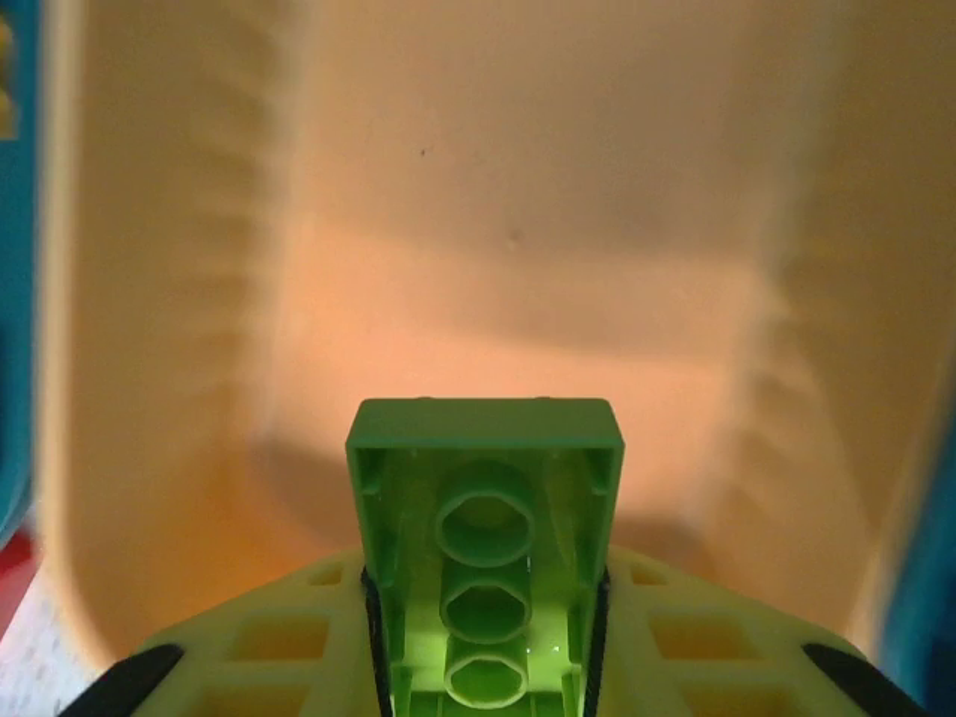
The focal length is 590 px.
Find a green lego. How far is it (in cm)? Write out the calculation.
Position in the image: (486, 496)
Edges: (366, 557), (604, 557)
Size in pixels = 604 - 366 = 238 px
True size ≈ 3.1 cm
Distance from the camera = focal length × true size / size in pixels = 590 × 3.1 / 238 = 7.7 cm
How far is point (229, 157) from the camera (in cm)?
14.5
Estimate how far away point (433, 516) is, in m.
0.07
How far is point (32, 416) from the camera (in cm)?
11.4
